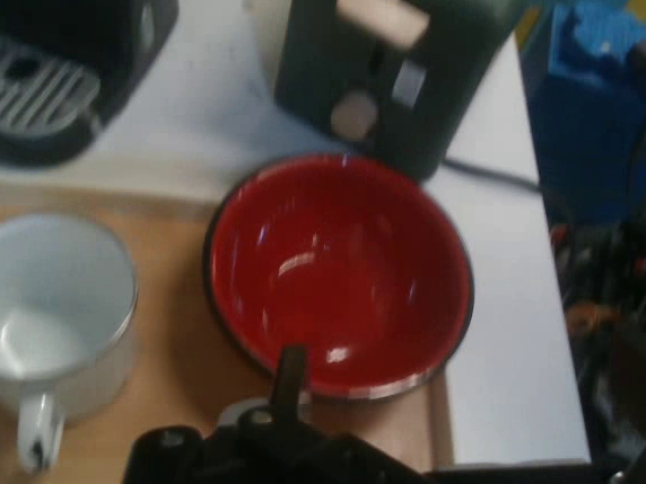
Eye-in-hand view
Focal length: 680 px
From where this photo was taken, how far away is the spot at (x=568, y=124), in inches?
About 41.2 in.
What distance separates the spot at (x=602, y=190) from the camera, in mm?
About 1118 mm.
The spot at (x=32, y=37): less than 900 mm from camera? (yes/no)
Yes.
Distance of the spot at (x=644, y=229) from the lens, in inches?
About 30.5 in.
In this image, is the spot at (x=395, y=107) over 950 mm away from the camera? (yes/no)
No.
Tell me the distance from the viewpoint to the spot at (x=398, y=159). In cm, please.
About 49.0 cm.
